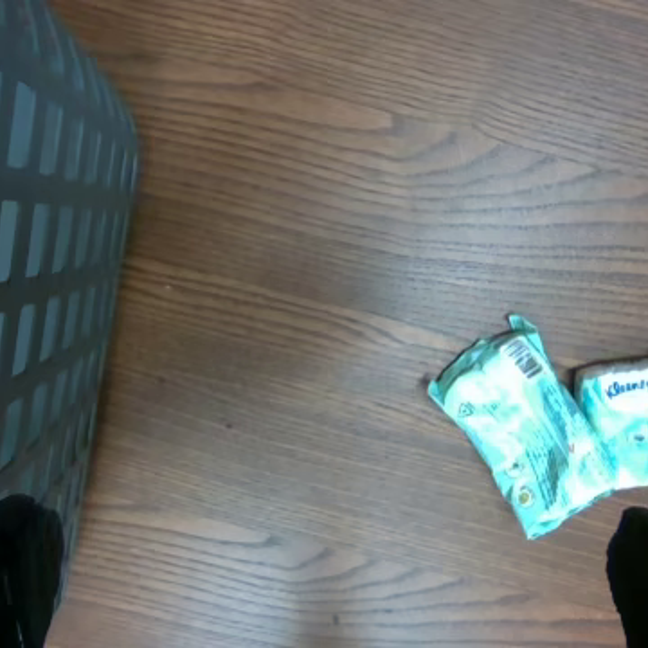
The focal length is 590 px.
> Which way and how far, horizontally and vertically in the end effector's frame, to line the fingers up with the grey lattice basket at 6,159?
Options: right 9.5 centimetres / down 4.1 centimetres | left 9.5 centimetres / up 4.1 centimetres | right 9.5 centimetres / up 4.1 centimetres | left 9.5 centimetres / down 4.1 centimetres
left 9.5 centimetres / up 4.1 centimetres
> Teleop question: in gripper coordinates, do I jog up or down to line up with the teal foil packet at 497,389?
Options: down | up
down
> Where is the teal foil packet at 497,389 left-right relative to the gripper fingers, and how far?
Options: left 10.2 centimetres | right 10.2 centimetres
right 10.2 centimetres
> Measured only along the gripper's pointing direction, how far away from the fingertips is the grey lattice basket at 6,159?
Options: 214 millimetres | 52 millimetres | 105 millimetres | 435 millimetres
105 millimetres
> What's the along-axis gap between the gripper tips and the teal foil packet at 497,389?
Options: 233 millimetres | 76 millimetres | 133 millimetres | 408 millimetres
233 millimetres
